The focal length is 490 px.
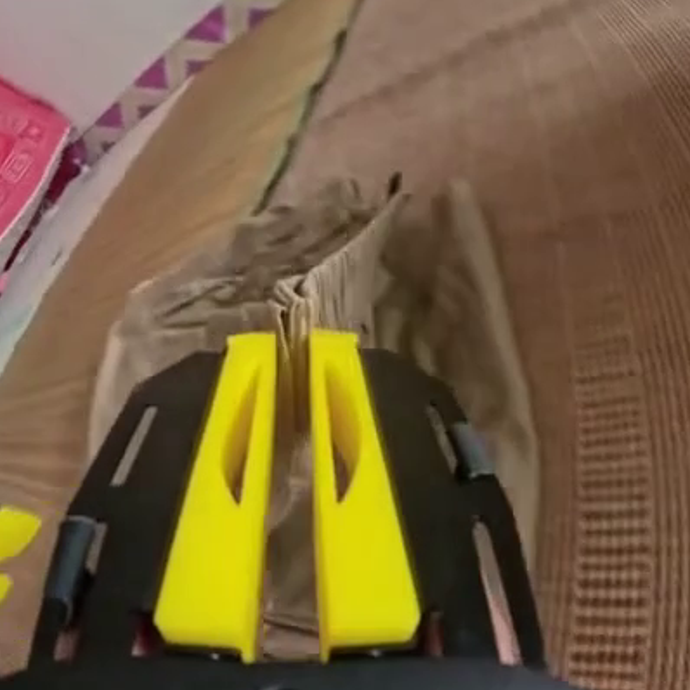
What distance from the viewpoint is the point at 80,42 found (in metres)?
2.350

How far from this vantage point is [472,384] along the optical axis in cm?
37.9

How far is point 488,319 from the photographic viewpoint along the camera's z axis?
1.333 feet

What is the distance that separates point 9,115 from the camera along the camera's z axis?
103.55 inches

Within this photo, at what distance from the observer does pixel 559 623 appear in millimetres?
253

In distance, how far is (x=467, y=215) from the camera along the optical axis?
49.4 cm

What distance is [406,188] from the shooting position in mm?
583

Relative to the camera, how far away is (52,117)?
2805 millimetres

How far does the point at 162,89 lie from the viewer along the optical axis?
254.5cm
